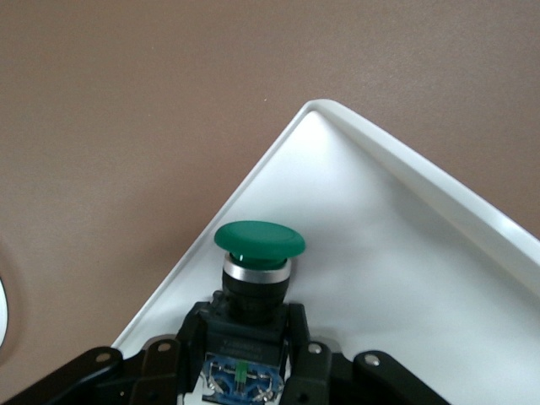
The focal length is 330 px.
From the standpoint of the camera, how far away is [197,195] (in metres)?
0.242

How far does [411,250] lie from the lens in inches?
6.31

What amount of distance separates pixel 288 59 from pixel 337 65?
0.033m

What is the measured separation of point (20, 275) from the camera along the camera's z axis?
0.279 metres

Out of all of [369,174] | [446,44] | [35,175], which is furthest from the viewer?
[35,175]

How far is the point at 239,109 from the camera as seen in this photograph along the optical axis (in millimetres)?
227

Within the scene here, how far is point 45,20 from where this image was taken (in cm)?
24.2

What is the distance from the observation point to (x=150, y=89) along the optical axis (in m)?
0.236

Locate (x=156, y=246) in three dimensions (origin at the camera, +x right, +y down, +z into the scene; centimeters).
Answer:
(-9.0, 3.3, 25.3)

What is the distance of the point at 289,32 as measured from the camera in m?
0.215

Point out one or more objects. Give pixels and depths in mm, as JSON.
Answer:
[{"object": "green button", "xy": [259, 254], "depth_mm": 135}]

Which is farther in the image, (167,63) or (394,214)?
(167,63)

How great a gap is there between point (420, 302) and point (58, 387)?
0.506 feet

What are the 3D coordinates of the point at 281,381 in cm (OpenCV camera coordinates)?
(0.4, 7.6, 13.8)

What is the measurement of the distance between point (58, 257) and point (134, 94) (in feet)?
0.492

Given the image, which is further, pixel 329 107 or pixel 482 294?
pixel 329 107

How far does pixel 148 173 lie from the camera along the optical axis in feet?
0.806

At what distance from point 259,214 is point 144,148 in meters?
0.129
